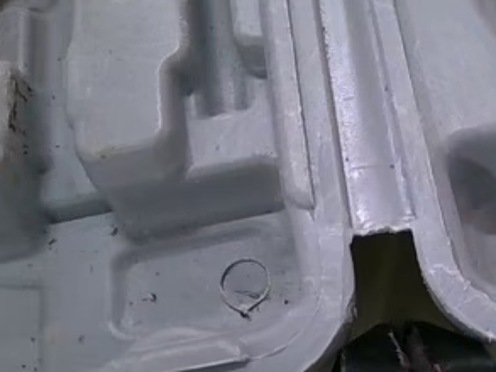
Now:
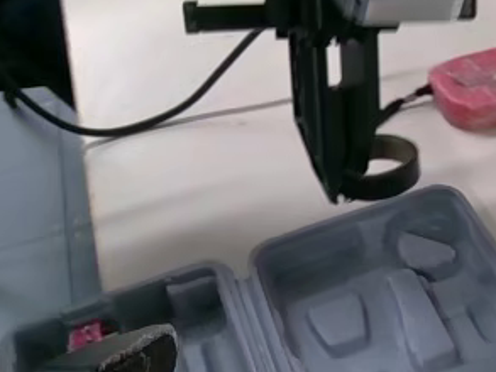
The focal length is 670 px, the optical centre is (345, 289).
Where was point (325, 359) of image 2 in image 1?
out of view
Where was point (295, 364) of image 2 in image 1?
out of view
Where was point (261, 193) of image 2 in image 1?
out of view
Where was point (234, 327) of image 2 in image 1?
out of view
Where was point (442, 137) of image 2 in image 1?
out of view
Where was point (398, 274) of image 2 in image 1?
out of view
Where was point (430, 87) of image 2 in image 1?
out of view
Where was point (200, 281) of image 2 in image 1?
out of view
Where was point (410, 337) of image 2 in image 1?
out of view
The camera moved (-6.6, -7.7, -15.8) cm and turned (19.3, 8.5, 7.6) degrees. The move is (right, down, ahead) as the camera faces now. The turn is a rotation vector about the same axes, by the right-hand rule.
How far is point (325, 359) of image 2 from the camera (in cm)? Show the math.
Match in image 1: out of view, so can't triangulate
Estimated depth ≈ 31.4 cm
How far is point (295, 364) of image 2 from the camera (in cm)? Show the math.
Match in image 1: out of view, so can't triangulate
Estimated depth ≈ 30.8 cm
